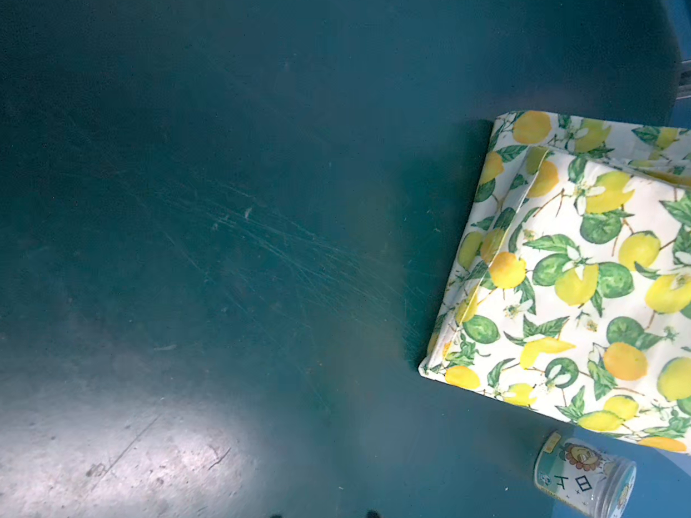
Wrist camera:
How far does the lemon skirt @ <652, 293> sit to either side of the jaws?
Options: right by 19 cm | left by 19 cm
right by 19 cm
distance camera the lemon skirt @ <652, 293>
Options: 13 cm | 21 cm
21 cm
